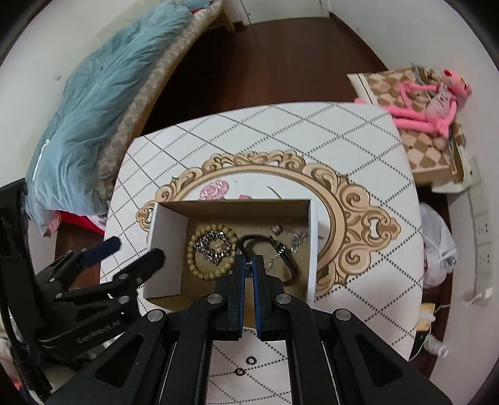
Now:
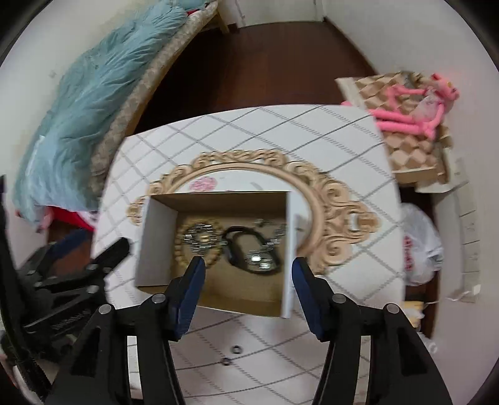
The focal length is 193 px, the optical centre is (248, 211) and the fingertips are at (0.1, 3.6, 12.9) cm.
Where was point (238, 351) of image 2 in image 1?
[252, 362]
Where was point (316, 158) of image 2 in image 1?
[333, 160]
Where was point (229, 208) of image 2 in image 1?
[243, 215]
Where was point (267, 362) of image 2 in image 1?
[281, 373]
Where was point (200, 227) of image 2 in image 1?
[213, 235]
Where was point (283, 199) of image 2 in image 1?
[306, 207]
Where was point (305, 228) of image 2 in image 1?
[324, 236]
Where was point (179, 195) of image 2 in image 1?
[191, 203]
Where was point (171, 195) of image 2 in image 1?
[184, 202]
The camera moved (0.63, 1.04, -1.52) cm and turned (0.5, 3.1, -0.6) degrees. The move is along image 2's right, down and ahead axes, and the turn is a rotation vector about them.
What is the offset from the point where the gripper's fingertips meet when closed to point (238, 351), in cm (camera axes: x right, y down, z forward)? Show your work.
In image 1: (252, 362)
Lens distortion: too large to triangulate
Estimated depth ≈ 20.7 cm
Right of the camera ≈ -1.3 cm
Down from the camera ≈ 18.6 cm
Offset = (right, down, depth) − fingertips = (-1.3, 18.6, 20.7) − (0.1, 3.6, 12.9) = (-1.4, 15.0, 7.8) cm
Between the fingers? no
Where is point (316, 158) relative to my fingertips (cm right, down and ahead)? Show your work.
In image 1: (333, 160)
Lens distortion: small
With the camera's turn undone = (333, 160) rotated by (-0.5, -3.1, 0.6) degrees = (321, 164)
Disparity in y = 164 − 158 = 6 px, too small to triangulate
Estimated depth ≈ 26.0 cm
Right of the camera ≈ 9.9 cm
Down from the camera ≈ -7.7 cm
Offset = (right, down, depth) − fingertips = (9.9, -7.7, 26.0) − (0.1, 3.6, 12.9) = (9.8, -11.3, 13.1) cm
Between the fingers? no
